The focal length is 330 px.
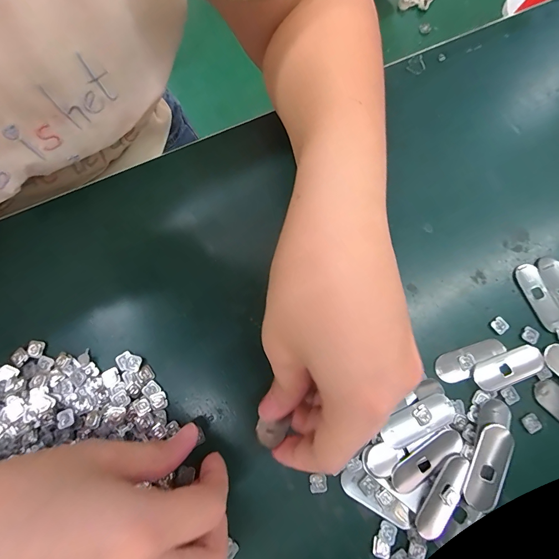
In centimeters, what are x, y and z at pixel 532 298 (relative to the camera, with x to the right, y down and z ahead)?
(17.9, 1.4, 23.6)

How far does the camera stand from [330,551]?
19.7 cm

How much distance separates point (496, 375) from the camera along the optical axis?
0.221m

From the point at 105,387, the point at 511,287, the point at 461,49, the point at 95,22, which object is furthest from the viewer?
the point at 461,49

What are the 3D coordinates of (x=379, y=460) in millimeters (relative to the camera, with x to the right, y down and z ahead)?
(61, 110, 204)

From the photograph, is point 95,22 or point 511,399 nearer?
point 95,22

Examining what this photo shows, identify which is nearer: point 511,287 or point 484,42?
point 511,287

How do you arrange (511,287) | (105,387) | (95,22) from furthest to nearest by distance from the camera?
(511,287) > (105,387) > (95,22)

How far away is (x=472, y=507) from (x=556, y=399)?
0.296ft

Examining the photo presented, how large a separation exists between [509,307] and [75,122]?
317 millimetres

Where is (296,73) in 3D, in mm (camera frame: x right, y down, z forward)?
(10, -122, 198)

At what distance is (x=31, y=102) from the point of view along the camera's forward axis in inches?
7.70

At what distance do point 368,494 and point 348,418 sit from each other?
110 millimetres

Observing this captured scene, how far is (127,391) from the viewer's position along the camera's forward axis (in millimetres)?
213

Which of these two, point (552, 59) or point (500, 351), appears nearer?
point (500, 351)

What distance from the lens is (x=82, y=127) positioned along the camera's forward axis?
0.220m

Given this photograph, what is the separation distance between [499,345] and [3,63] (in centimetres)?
33.9

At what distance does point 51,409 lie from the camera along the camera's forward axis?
20.5cm

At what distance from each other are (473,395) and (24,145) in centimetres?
32.8

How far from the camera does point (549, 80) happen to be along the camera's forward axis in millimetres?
289

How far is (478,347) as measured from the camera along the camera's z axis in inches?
8.96

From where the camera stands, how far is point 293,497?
0.668ft

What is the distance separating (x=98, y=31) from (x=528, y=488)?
1.208 feet
